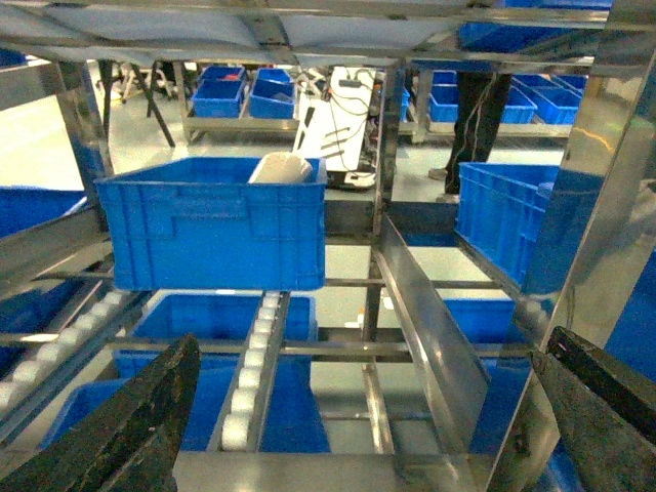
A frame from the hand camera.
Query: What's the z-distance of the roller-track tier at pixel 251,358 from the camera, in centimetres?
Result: about 48.0 centimetres
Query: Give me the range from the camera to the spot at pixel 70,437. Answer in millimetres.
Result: about 67 millimetres
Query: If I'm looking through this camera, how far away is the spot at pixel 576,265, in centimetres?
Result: about 20.7 centimetres
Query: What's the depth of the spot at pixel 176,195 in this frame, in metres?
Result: about 0.568 metres
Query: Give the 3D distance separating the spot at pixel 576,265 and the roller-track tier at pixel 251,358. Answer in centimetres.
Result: about 36.9 centimetres
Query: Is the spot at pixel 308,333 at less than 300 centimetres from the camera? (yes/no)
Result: yes
